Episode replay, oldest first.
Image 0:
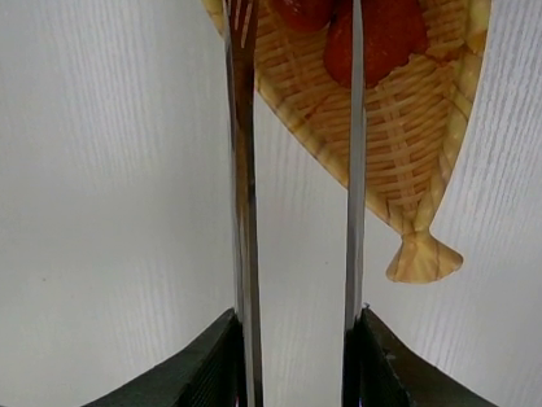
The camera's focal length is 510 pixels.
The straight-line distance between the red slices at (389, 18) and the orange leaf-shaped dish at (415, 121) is 4.3cm.
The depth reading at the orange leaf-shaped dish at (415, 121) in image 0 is 20.7cm.
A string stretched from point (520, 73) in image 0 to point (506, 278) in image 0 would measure 10.6cm.
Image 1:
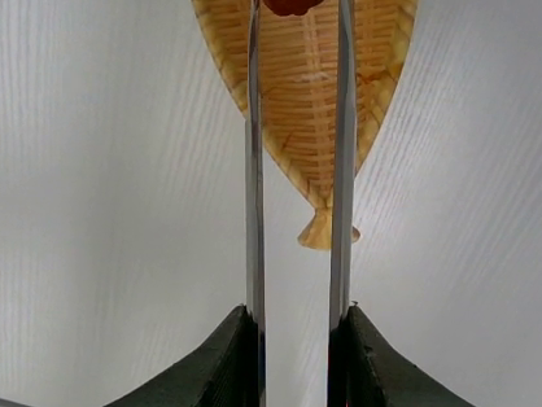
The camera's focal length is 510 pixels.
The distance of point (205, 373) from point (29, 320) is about 33.4cm.
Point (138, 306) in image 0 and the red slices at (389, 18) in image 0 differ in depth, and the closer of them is the red slices at (389, 18) in image 0.
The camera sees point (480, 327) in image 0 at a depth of 27.4cm.
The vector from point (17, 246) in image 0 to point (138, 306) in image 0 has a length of 8.6cm.
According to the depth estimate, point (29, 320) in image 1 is 37.7cm from the camera.
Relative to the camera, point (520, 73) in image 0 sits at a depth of 21.0cm.
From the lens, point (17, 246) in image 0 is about 33.8cm away.
